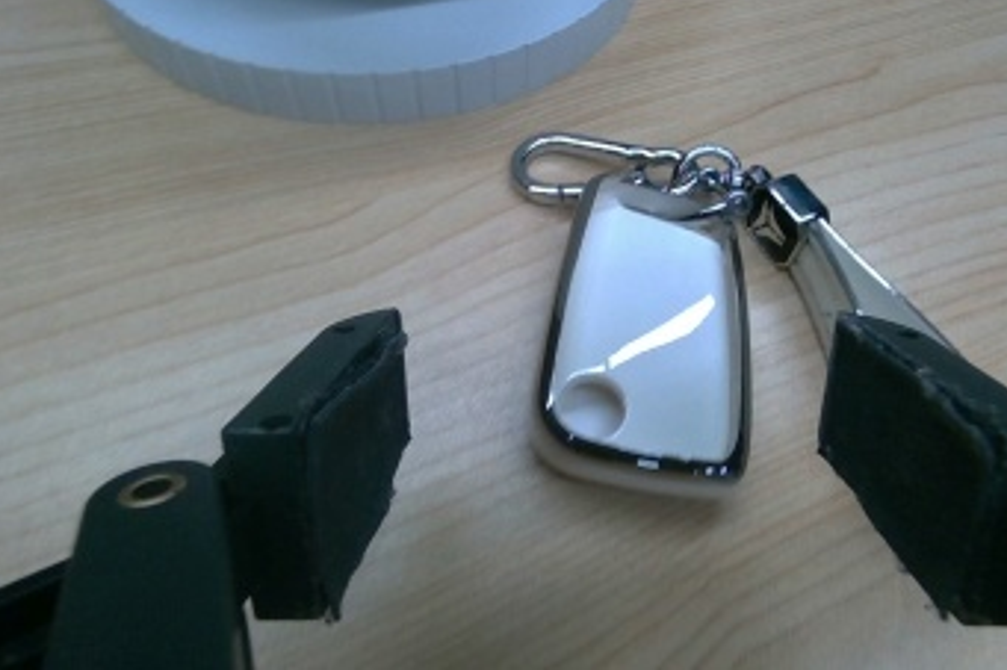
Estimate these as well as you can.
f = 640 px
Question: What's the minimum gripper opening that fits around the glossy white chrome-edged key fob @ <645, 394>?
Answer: That'd be about 39 mm.

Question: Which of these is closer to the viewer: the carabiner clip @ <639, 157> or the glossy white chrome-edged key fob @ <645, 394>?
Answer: The glossy white chrome-edged key fob.

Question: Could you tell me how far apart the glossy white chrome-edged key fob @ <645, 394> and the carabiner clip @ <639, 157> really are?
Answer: Around 67 mm, point to point.

